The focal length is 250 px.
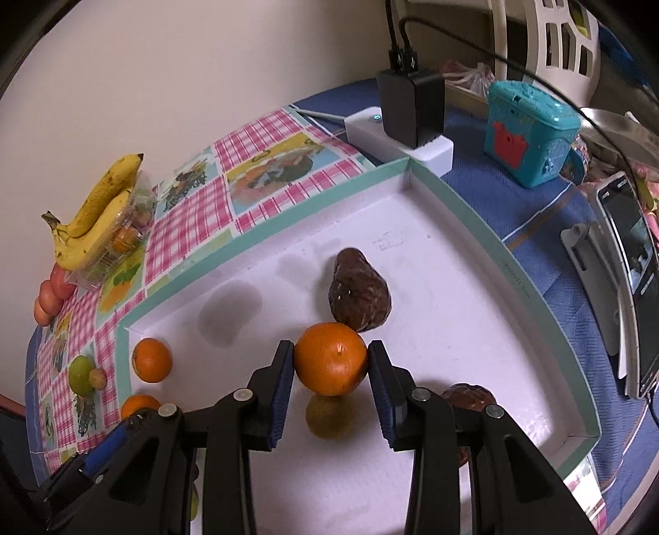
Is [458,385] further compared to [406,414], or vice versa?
[458,385]

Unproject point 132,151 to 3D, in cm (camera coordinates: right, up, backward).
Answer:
(-32.1, 21.5, -27.8)

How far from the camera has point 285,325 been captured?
0.16 metres

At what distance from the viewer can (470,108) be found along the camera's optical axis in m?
0.25

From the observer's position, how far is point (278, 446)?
0.12 m

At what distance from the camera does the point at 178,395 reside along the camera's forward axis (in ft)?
0.50

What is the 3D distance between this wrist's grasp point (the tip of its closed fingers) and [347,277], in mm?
40

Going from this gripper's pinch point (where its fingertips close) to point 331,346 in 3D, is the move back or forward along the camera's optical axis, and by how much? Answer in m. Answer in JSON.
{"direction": "back", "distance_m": 0.025}

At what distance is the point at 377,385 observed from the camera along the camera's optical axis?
0.09 m

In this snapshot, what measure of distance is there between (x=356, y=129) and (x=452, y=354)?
0.22m

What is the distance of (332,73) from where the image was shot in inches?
12.77

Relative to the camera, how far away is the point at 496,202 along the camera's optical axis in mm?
163

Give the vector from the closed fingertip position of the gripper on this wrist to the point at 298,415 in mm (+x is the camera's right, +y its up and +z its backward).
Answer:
(-18, -40, -1)

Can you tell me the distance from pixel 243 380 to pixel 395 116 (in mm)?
223

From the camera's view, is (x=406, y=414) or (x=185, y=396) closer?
(x=406, y=414)

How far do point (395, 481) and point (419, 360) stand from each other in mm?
71

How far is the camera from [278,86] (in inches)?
12.35

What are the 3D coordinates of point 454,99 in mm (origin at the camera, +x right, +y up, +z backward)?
(185, 268, -264)

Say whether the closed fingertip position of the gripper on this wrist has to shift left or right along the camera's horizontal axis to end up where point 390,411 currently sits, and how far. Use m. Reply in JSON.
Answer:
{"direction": "right", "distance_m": 0.019}

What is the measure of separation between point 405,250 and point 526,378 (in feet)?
0.37

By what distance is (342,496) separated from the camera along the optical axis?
10.2 centimetres

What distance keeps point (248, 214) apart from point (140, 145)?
293 millimetres

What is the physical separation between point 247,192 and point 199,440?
0.725ft

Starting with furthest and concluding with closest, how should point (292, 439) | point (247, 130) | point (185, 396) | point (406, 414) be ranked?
point (247, 130), point (185, 396), point (292, 439), point (406, 414)

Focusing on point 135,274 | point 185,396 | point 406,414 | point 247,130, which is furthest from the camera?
point 247,130

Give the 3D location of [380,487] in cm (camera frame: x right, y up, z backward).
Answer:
(2.8, -11.0, -10.1)

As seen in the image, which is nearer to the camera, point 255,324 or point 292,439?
point 292,439
